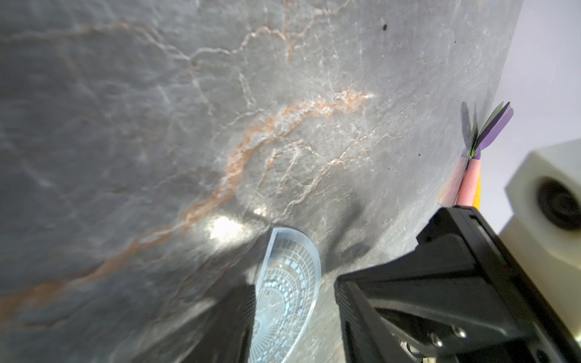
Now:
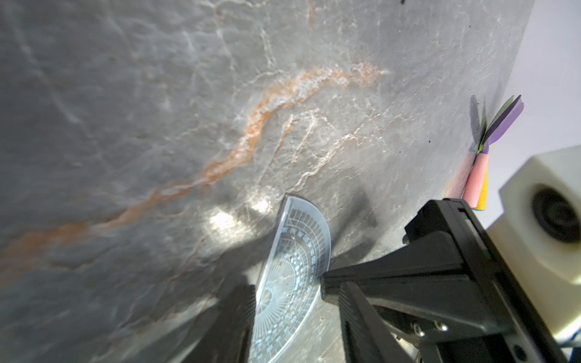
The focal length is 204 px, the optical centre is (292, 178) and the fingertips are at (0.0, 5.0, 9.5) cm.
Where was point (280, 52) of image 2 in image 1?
[259, 92]
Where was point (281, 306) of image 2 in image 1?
[270, 333]
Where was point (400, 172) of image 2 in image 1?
[390, 187]
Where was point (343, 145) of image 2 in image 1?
[329, 171]
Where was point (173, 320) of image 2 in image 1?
[158, 360]
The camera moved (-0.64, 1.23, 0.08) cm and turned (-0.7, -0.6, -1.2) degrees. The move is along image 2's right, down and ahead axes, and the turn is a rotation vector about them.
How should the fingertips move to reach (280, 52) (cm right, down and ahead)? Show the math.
In image 1: (259, 92)
Lens distortion: small
Corrected for the turn = (259, 92) rotated by (0.7, 0.6, 1.2) degrees = (263, 89)
Parallax in y = 89 - 52 = 37 px
Pixels from centre = 89 - 178 = -89 px
Depth = (focal length × move down - pixels from centre × move ahead) / parallax = (204 × 1.23 - (-89) × 0.08) / 37 = (250.92 - (-7.12)) / 37 = 258.04 / 37 = 7.0 cm
Right of the camera ≈ -0.4 cm
Down from the camera ≈ -4.1 cm
From the fingertips = (right, down, depth) - fingertips = (-0.4, -4.1, 7.0) - (0.0, 5.0, 9.5) = (-0.4, -9.1, -2.5) cm
If I closed now, would that point be between the fingertips? no
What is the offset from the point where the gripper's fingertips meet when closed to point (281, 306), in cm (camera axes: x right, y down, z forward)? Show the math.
In image 1: (270, 333)
Lens distortion: small
Corrected for the turn = (270, 333) rotated by (0.7, 0.6, 1.2) degrees = (269, 328)
Parallax in y = 328 - 306 = 22 px
Pixels from centre = 328 - 178 = 150 px
Depth = (focal length × move down - pixels from centre × move ahead) / parallax = (204 × 1.23 - 150 × 0.08) / 22 = (250.92 - 12) / 22 = 238.92 / 22 = 10.9 cm
Right of the camera ≈ -0.6 cm
Down from the camera ≈ 6.4 cm
From the fingertips = (right, down, depth) - fingertips = (-0.6, 6.4, 10.9) - (0.0, 5.0, 9.5) = (-0.6, 1.4, 1.4) cm
If I closed now, would that point be between the fingertips? no
